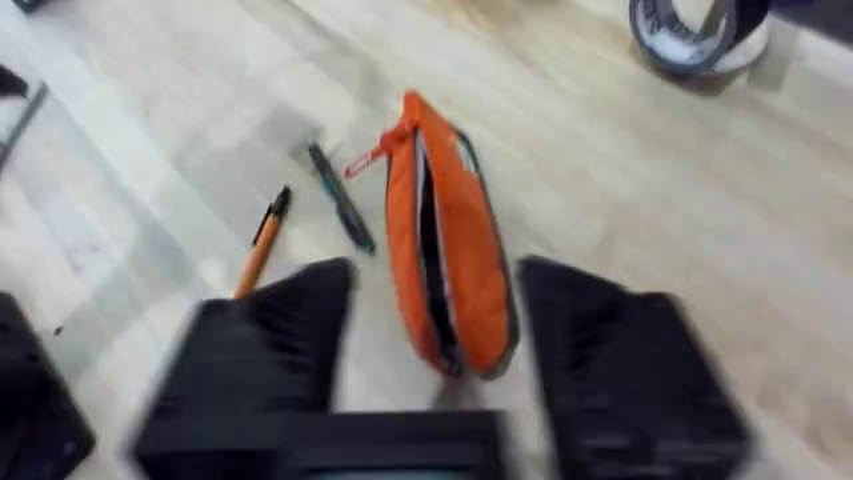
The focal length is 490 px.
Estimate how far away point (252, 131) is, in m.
0.506
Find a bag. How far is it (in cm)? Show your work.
Pixel: (459, 267)
Edges: (402, 108), (479, 375)
Apparent size = √((479 − 402)² + (375 − 108)²) = 278 px
Real size ≈ 20.3 cm
Distance = focal length × real size / apparent size = 490 × 20.3 / 278 = 35.8 cm
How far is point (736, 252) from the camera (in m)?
0.376
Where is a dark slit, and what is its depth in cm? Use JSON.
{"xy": [429, 240], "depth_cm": 32.2}
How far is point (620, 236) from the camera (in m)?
0.397
